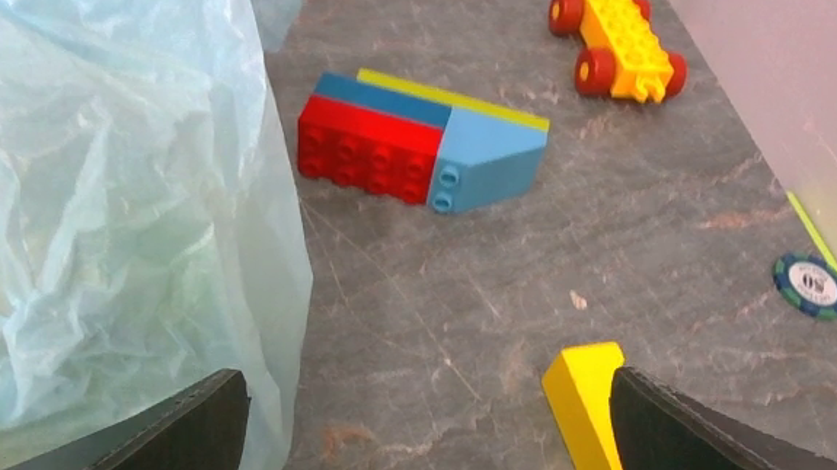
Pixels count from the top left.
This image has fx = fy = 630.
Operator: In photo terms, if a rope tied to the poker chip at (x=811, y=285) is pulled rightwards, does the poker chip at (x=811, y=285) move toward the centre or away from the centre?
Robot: away from the centre
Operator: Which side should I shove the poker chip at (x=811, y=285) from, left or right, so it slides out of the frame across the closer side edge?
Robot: left
